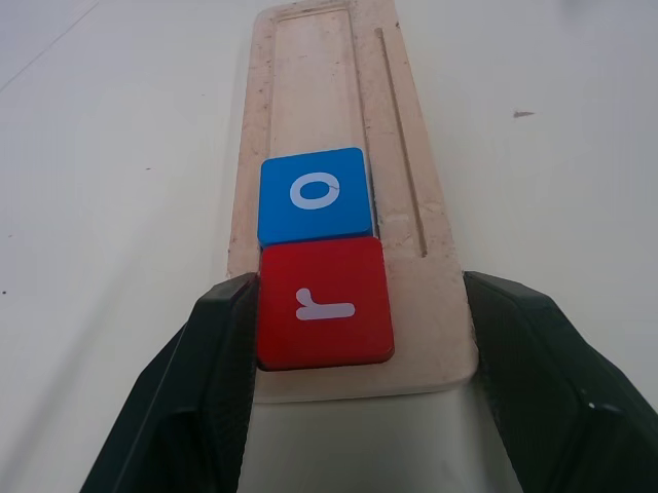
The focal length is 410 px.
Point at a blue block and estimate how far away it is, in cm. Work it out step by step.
Location: (314, 194)
Endpoints: (259, 202), (367, 190)
Apparent size = √((367 - 259)² + (202 - 190)²) = 109 px
Actual size ≈ 3.1 cm
Depth = focal length · actual size / apparent size = 410 · 3.1 / 109 = 11.7 cm
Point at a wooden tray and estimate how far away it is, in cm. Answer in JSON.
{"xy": [330, 84], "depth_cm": 15.4}
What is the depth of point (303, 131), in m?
0.143
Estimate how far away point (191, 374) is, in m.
0.064
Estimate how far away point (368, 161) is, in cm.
12.9
